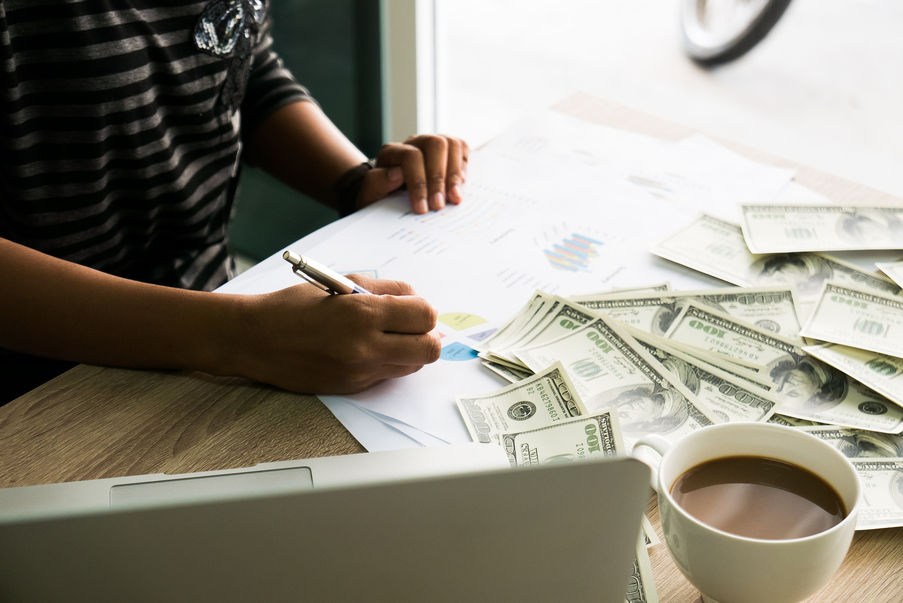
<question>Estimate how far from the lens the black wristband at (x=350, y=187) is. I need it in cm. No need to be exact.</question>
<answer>approximately 89 centimeters</answer>
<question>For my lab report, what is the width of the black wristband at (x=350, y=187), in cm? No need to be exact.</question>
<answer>approximately 2 centimeters</answer>
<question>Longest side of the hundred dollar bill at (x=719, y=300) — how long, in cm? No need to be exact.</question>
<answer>approximately 15 centimeters</answer>
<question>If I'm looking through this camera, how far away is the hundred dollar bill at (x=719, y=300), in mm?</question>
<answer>approximately 713 millimeters</answer>
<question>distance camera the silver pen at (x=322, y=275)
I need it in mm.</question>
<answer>approximately 632 millimeters</answer>
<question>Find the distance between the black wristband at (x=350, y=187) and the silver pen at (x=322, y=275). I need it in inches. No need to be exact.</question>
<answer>approximately 11 inches</answer>
